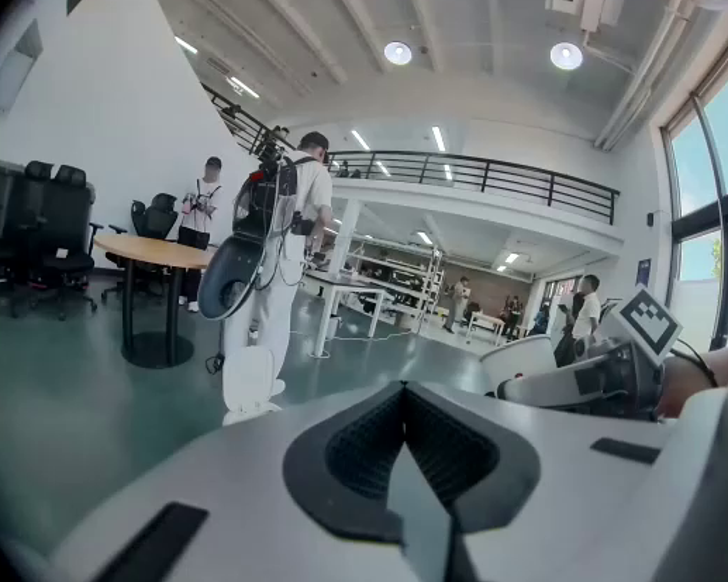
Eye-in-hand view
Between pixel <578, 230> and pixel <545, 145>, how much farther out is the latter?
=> 1.0 feet.
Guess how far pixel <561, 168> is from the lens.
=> I'd say 6.5 feet.
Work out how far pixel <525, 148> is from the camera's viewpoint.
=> 7.2 feet, roughly.
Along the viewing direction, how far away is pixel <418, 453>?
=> Maybe 0.3 feet.
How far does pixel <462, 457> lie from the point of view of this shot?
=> Roughly 0.2 feet.
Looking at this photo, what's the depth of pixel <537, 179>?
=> That's 6.9 feet.
